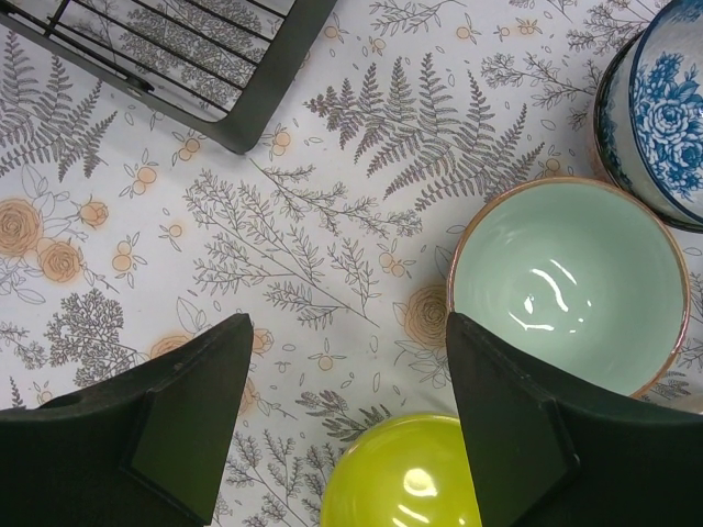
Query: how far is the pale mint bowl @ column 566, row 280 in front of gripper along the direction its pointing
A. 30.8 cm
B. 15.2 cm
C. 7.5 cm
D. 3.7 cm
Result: C
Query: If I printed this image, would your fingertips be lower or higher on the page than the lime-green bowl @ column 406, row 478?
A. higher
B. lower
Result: A
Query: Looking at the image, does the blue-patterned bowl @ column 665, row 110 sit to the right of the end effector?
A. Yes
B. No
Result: A
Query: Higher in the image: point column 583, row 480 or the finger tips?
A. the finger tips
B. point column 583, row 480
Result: A
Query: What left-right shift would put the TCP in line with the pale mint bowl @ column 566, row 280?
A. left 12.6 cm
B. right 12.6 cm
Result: B
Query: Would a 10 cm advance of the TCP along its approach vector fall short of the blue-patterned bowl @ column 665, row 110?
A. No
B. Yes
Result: B
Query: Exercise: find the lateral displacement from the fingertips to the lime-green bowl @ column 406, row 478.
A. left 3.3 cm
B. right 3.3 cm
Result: B
